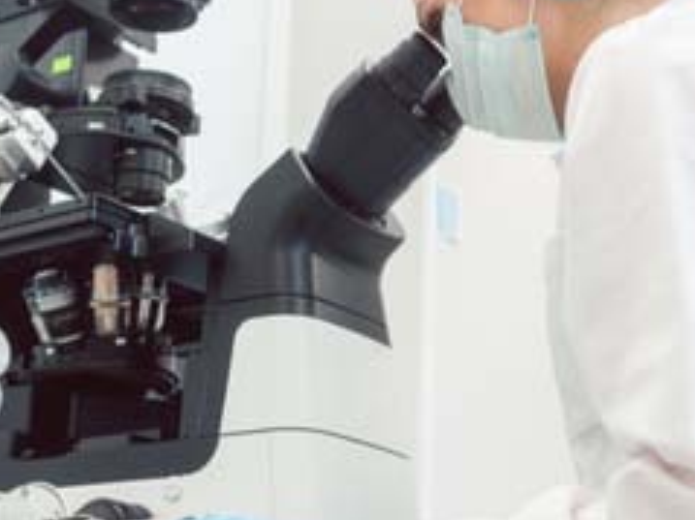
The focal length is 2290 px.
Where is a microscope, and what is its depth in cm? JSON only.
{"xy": [74, 274], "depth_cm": 188.6}
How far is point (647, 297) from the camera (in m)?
1.450
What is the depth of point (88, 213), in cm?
183.3
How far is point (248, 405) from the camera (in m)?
1.810
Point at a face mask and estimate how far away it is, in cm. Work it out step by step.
Pixel: (498, 76)
Edges: (458, 1), (539, 140)
Size in pixels = √((539 - 458)² + (140 - 1)²) = 161 px
Physical size ≈ 13.0 cm
Depth = focal length × physical size / size in pixels = 2290 × 13.0 / 161 = 184.9 cm
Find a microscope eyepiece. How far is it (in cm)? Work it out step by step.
Pixel: (385, 129)
Edges: (338, 201), (434, 45)
Size in pixels = √((434 - 338)² + (201 - 45)²) = 183 px
Physical size ≈ 15.4 cm
Depth = focal length × physical size / size in pixels = 2290 × 15.4 / 183 = 192.7 cm
